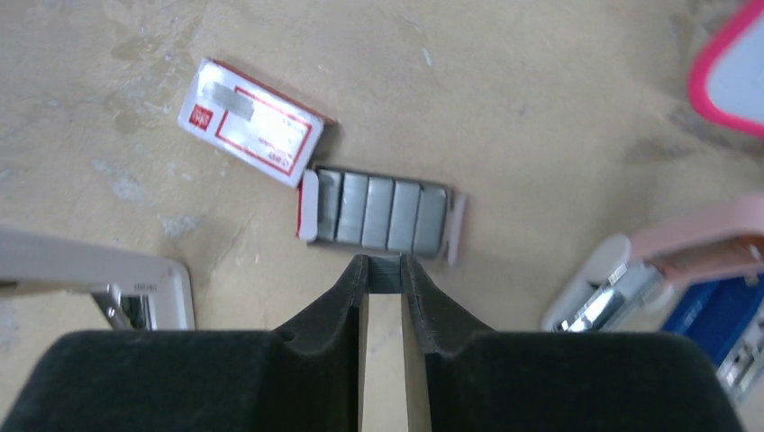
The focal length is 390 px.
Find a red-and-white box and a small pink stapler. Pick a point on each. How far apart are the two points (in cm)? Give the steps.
Red-and-white box: at (237, 114), depth ≈ 18.8 cm
Small pink stapler: at (698, 247), depth ≈ 14.9 cm
Difference in the image plane ≈ 20.3 cm
Depth difference = 18.8 - 14.9 = 3.9 cm
Total distance = sqrt(difference in the image plane^2 + depth difference^2) = sqrt(20.3^2 + 3.9^2) = 20.7 cm
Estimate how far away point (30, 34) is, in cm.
20.9
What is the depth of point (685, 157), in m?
0.19
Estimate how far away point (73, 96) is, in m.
0.21
